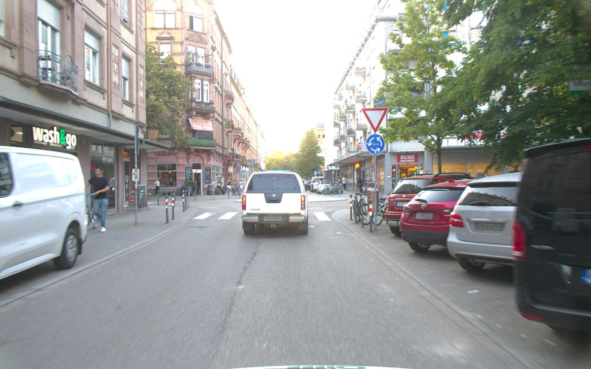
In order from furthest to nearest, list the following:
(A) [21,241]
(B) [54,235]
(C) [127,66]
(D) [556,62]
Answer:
(C) [127,66] → (D) [556,62] → (B) [54,235] → (A) [21,241]

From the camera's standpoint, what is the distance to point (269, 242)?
12385 mm

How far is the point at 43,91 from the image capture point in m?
15.7

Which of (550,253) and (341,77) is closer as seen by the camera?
(550,253)

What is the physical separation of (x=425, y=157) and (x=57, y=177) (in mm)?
36469

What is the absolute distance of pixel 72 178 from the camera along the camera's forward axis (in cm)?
865

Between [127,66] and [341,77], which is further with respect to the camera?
[341,77]

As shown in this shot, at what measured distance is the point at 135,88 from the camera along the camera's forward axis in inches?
991

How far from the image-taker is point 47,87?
604 inches

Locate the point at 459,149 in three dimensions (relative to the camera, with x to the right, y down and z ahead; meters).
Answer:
(12.83, -2.42, 40.07)

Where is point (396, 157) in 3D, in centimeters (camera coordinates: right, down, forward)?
(833, -198, 4318)

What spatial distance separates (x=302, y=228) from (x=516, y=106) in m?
7.72

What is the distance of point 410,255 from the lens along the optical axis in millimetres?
10150

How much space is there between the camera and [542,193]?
4379mm

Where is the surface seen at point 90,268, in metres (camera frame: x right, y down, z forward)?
(-3.58, 1.42, 8.50)

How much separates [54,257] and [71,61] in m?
11.9

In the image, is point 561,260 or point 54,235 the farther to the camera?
point 54,235

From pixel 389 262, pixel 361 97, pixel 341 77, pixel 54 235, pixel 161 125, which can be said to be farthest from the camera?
pixel 341 77

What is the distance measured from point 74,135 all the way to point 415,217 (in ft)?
42.7

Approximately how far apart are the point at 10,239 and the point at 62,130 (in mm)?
9958

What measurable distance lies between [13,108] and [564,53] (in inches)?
532

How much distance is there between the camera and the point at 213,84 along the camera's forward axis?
52.5 metres

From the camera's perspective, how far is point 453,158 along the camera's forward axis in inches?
1586
